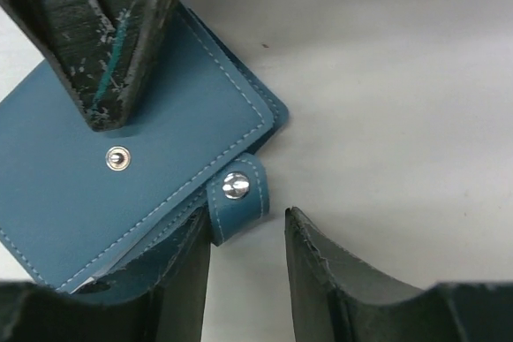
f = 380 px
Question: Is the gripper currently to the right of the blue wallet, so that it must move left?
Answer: Yes.

